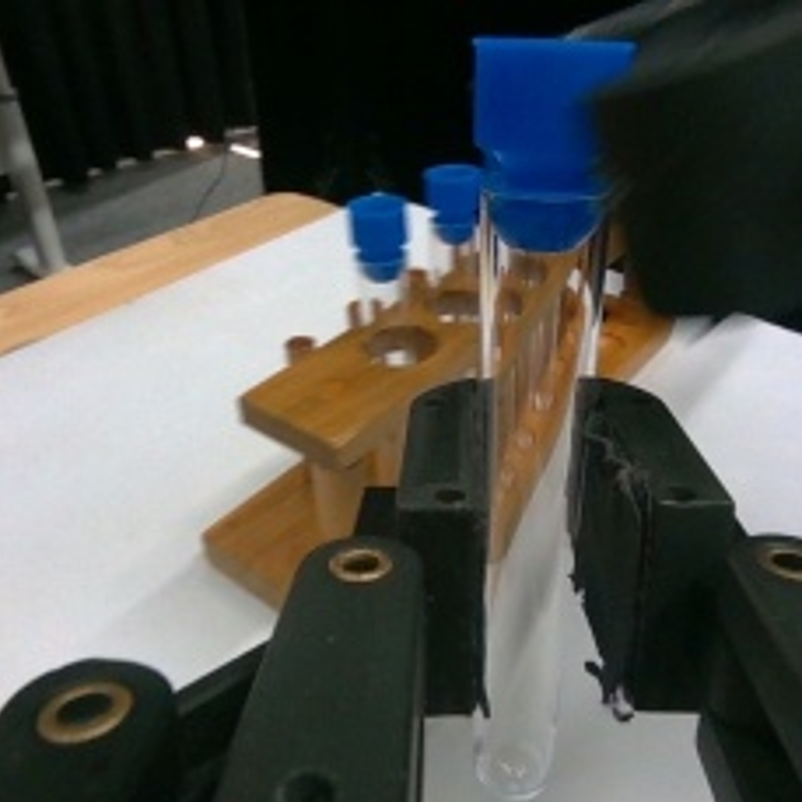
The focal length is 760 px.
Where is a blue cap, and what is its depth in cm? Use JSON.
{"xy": [379, 211], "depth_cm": 19.7}
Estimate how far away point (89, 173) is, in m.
2.128
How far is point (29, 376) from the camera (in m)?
0.347
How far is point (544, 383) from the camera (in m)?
0.076
